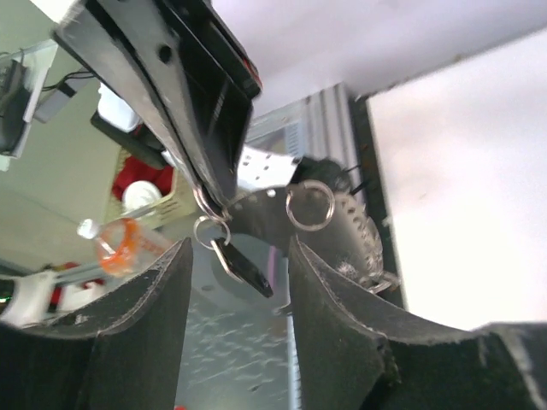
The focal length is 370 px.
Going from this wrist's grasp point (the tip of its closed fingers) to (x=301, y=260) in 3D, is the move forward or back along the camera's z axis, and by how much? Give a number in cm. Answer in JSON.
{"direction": "back", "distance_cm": 2.7}

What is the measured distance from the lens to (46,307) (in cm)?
83.3

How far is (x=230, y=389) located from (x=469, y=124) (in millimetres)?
528

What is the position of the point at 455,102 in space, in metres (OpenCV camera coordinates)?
(0.282, -0.159, 0.596)

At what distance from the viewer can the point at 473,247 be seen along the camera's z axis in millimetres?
484

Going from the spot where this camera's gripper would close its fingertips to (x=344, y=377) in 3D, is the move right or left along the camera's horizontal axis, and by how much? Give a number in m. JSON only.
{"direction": "right", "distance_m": 0.028}

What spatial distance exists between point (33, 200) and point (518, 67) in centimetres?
164.5

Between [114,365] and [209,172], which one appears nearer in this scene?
[114,365]

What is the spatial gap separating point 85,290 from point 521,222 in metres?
0.840

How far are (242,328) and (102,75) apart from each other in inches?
18.78

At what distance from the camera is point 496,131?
1.777 ft

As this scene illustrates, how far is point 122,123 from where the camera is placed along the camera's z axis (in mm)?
470

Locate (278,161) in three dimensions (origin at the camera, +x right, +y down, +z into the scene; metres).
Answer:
(0.005, -0.056, 0.485)

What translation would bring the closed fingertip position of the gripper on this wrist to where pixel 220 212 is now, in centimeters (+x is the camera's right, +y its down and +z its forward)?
(-1.2, -1.3, 2.8)

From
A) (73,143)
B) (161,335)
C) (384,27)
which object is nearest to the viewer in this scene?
(161,335)

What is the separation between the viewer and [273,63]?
69.8 cm

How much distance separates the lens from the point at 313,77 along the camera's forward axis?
0.724 meters

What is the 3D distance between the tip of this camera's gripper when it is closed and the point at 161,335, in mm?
61

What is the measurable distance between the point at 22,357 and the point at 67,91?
74.4cm

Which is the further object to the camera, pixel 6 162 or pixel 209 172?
pixel 6 162

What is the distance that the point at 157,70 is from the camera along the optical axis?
173mm

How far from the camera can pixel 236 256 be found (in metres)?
0.183

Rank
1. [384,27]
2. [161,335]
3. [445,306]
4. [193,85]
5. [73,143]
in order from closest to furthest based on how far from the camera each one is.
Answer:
[161,335], [193,85], [445,306], [384,27], [73,143]

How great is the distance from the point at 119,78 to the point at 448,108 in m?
0.554

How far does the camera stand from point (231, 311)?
603 mm

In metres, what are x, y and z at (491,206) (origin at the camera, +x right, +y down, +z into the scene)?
(0.280, 0.002, 0.497)

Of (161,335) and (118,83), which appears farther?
(118,83)
